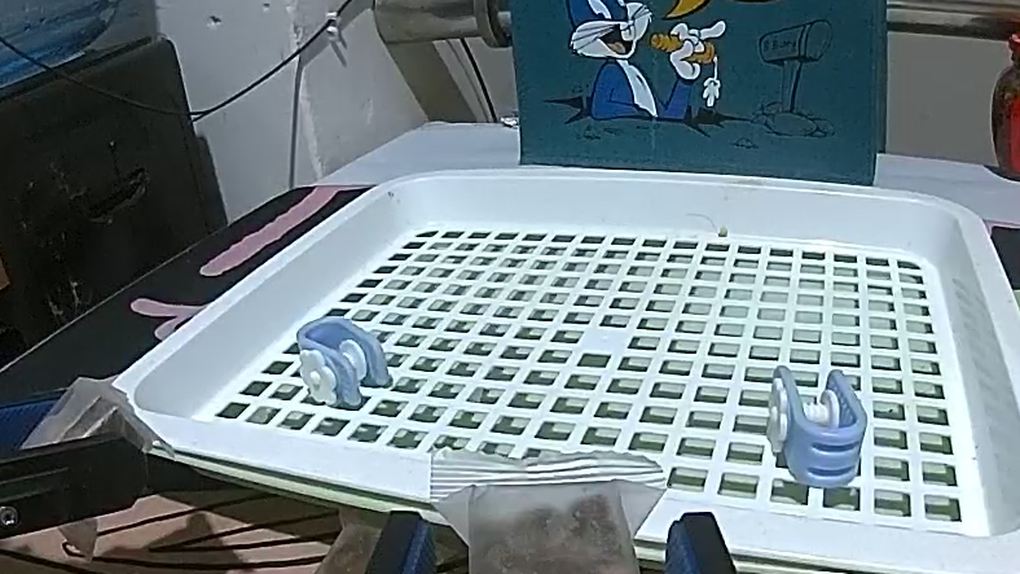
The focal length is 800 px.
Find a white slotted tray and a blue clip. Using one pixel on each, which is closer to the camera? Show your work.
White slotted tray: pixel (541, 310), depth ≈ 33.7 cm
Blue clip: pixel (341, 356), depth ≈ 27.8 cm
Depths: 27.8 < 33.7
Answer: blue clip
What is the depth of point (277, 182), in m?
0.642
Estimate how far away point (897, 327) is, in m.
0.298
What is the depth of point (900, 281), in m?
0.334
